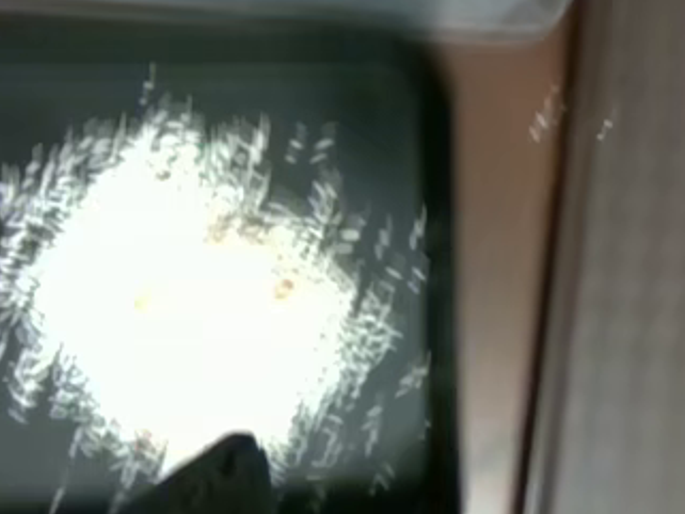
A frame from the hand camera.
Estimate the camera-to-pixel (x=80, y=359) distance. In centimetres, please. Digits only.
27.5
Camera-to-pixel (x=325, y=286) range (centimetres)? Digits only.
26.8
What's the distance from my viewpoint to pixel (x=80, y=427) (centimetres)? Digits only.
27.8
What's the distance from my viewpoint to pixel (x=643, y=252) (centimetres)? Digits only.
26.0
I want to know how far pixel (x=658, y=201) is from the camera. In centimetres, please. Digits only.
25.8
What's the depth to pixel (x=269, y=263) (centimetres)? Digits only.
26.7
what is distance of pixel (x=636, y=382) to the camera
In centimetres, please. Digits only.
26.7
